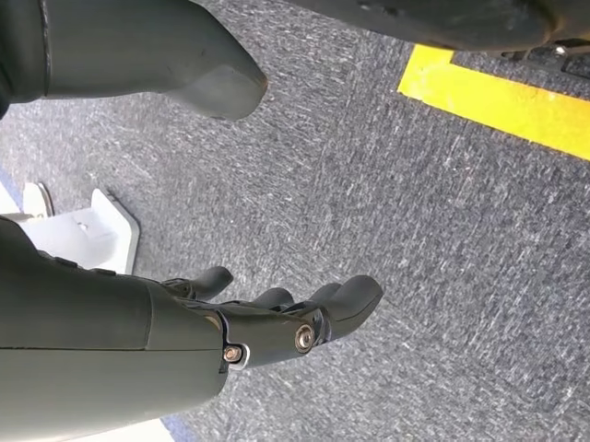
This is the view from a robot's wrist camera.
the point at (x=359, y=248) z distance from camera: 0.747 metres
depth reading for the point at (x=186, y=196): 1.056 metres
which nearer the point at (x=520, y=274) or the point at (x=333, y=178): The point at (x=520, y=274)
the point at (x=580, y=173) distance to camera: 0.533 metres
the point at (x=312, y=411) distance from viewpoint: 0.866 metres
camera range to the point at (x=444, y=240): 0.650 metres
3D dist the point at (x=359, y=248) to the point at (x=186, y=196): 0.529 metres
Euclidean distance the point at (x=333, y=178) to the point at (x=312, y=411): 0.510 metres
